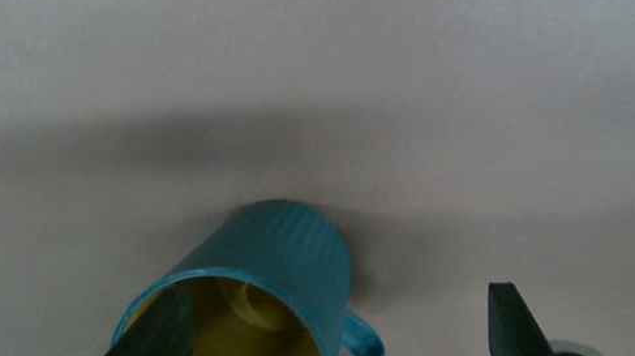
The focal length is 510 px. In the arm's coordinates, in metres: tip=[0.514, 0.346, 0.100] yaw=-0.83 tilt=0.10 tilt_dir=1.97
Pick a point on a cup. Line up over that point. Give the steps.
Cup: at (279, 265)
Going straight down, the gripper lands at: (368, 208)
Offset right in the picture ≈ -0.027 m
Offset up in the picture ≈ 0.000 m
Picture right, in the arm's axes = (cos(yaw), sin(yaw)) = (cos(-0.83), sin(-0.83)) = (0.675, -0.738)
Picture up, in the arm's axes = (-sin(yaw), cos(yaw)) = (0.738, 0.675)
Move = offset right · picture right + offset up · picture up = -0.027 · (0.675, -0.738) + 0.000 · (0.738, 0.675) = (-0.018, 0.020) m
Target = tip + move = (0.514, 0.346) + (-0.018, 0.020) = (0.496, 0.366) m
Distance to move = √((-0.018)² + 0.020²) = 0.027 m
Lined up already (within 0.02 m)? 0.027 ≥ 0.02, so no
